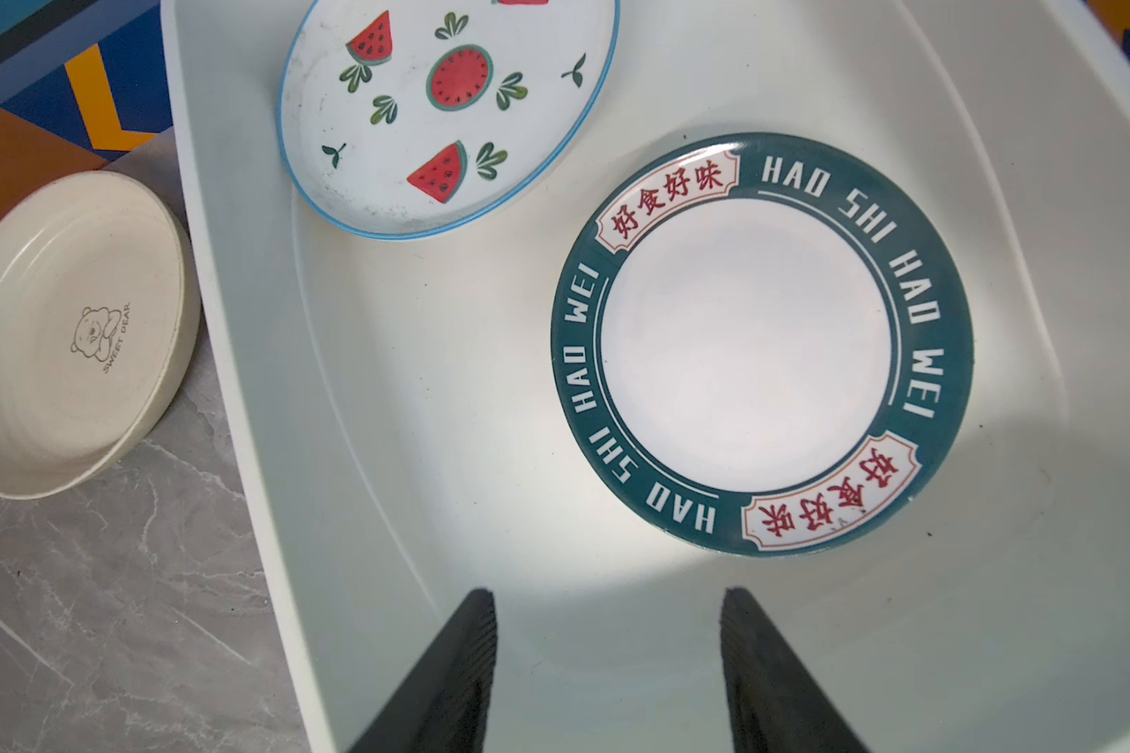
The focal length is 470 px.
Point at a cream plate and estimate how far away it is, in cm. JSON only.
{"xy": [73, 306], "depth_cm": 33.1}
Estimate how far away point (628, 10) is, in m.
0.286
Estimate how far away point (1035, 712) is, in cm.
13.9
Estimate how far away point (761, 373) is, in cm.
23.4
